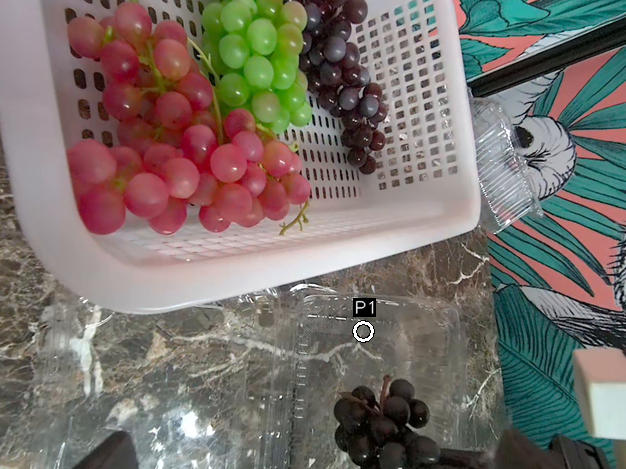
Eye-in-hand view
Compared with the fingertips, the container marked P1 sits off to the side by 5.2 cm right.
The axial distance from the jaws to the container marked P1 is 22.8 cm.
